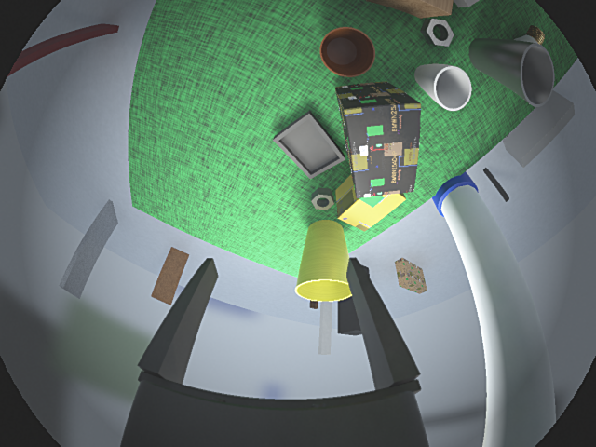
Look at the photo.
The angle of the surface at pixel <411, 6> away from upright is 0 deg.
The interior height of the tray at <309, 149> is 8 mm.
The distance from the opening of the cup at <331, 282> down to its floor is 125 mm.
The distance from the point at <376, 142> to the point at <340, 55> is 116 mm.
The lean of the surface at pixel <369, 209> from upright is 90 deg.
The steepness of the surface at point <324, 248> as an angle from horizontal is 84 deg.
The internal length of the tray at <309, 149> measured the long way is 69 mm.
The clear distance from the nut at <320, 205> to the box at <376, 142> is 70 mm.
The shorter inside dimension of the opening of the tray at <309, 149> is 49 mm.
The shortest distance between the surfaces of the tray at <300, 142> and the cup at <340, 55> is 64 mm.
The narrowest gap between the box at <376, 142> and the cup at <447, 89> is 28 mm.
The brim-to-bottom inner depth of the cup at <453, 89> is 64 mm.
